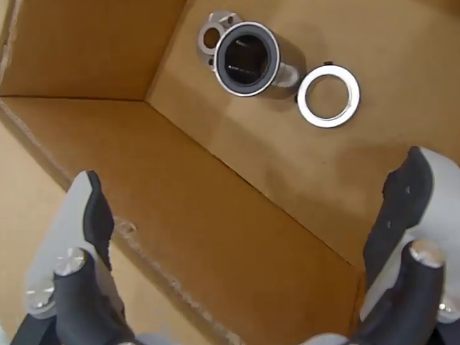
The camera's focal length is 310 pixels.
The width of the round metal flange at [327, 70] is 0.05 meters.
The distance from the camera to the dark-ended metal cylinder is 0.23 meters.
